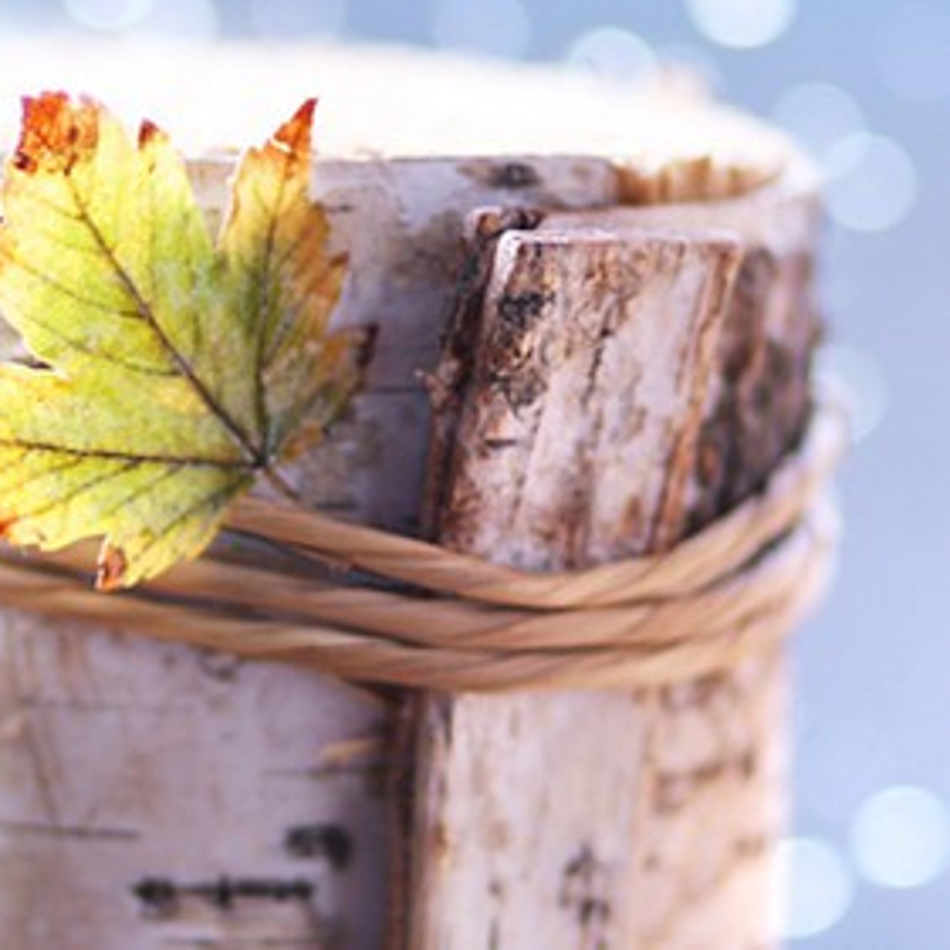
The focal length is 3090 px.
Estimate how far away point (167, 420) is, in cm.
26.7
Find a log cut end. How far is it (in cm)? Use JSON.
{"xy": [268, 82], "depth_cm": 33.2}
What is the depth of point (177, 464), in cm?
26.7
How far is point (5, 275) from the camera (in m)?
0.26
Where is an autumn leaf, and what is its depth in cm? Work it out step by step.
Location: (140, 343)
Opposite edges: (52, 545), (305, 103)
Span in the image = sqrt((305 - 52)^2 + (545 - 103)^2) = 509 px
Actual span: about 4.4 cm
Depth = focal length * actual span / span in the image = 3090 * 4.4 / 509 = 26.7 cm
